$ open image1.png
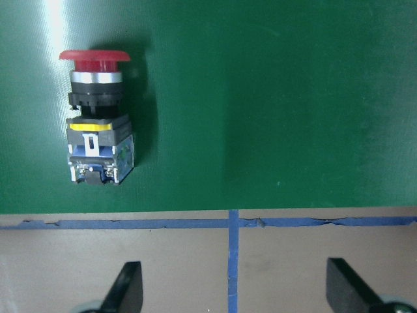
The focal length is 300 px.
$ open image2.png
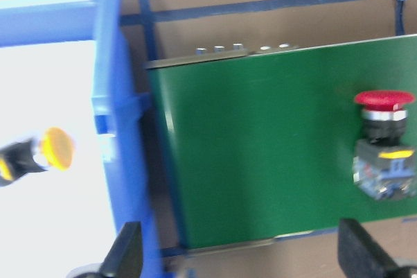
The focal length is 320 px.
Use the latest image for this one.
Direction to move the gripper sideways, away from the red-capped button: left.
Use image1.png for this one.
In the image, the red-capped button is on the left.
